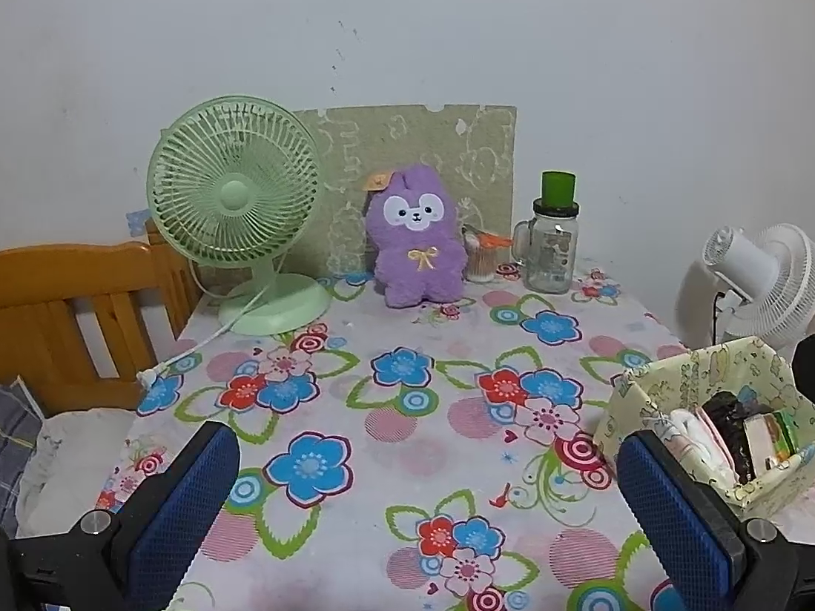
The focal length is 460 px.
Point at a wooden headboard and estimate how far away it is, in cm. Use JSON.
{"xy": [35, 291], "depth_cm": 64.7}
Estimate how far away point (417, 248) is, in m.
0.664
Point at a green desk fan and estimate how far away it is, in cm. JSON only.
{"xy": [233, 170], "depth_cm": 47.5}
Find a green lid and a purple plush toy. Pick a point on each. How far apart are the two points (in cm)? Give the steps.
Green lid: pixel (558, 187), depth ≈ 65.1 cm
Purple plush toy: pixel (410, 217), depth ≈ 67.4 cm
Offset across the image ≈ 22.7 cm
Depth offset = 67.4 - 65.1 = 2.3 cm
Straight-line distance = √(offset across the image² + depth offset²) = √(22.7² + 2.3²) = 22.8 cm
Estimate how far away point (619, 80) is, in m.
0.716
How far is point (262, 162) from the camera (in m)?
0.486
